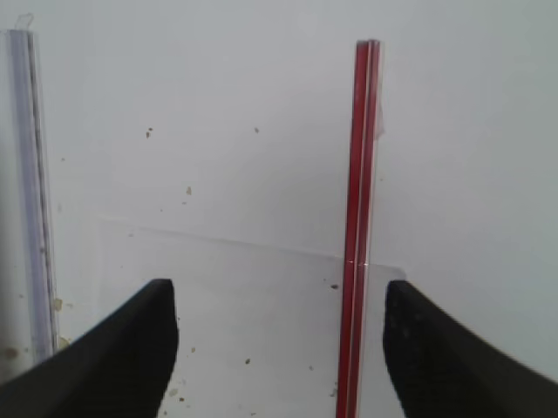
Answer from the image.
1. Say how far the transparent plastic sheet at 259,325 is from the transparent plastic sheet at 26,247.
5.1 inches
